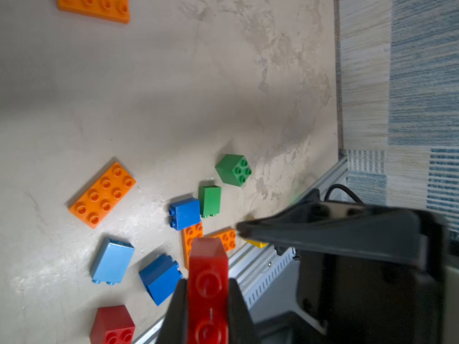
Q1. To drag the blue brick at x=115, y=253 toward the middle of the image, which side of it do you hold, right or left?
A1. right

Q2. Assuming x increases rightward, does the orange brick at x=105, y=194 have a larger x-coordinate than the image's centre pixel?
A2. no

